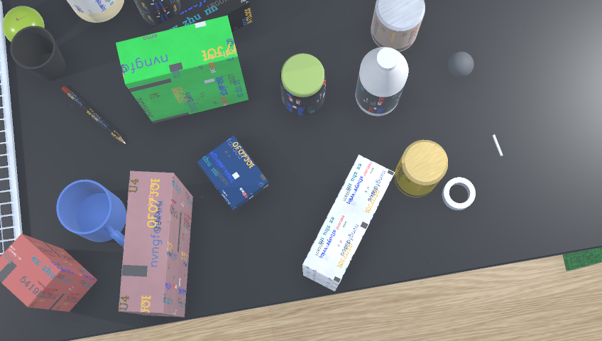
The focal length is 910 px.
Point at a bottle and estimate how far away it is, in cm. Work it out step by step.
Location: (381, 81)
Edges: (359, 74), (402, 88)
Apparent size = √((402 - 359)² + (88 - 74)²) = 45 px
Physical size ≈ 6.6 cm
Depth = focal length × physical size / apparent size = 910 × 6.6 / 45 = 133.5 cm
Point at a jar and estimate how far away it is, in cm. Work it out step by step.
Location: (302, 84)
Edges: (280, 84), (325, 84)
Apparent size = 325 - 280 = 45 px
Physical size ≈ 6.5 cm
Depth = focal length × physical size / apparent size = 910 × 6.5 / 45 = 131.4 cm
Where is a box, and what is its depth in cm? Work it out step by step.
Location: (155, 245)
Edges: (151, 314), (161, 172)
Apparent size = √((161 - 151)² + (314 - 172)²) = 142 px
Physical size ≈ 18.7 cm
Depth = focal length × physical size / apparent size = 910 × 18.7 / 142 = 119.8 cm
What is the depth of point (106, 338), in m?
2.05
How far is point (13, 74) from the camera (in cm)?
144.3
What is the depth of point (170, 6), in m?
1.40
